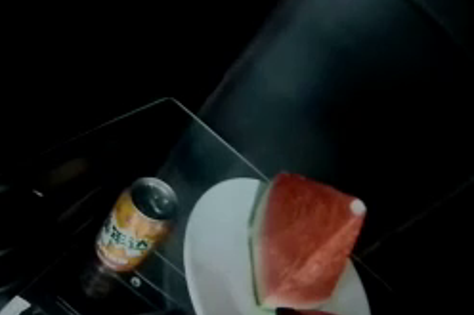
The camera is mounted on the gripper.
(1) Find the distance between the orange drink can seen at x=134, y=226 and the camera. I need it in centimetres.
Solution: Maybe 27.7 centimetres.
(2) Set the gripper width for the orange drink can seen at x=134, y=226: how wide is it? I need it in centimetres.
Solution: Best guess: 5.9 centimetres.
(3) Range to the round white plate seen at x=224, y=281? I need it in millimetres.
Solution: 145 millimetres or so.
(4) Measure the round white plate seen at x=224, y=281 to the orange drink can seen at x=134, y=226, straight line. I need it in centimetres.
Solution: My estimate is 16.4 centimetres.
